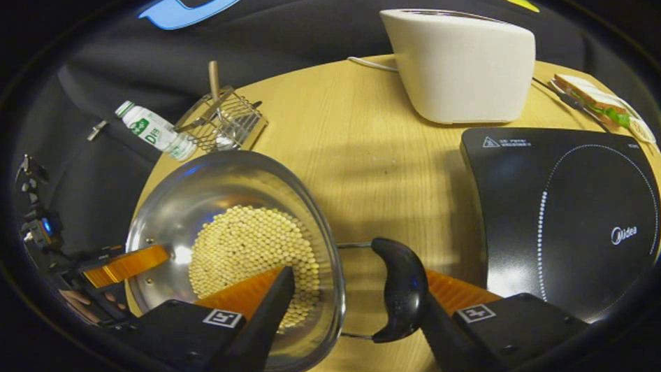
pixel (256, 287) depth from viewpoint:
10.9 centimetres.
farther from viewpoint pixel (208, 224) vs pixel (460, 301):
Pixel (208, 224).
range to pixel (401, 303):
8.6 centimetres.
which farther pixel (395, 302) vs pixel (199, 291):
Pixel (199, 291).
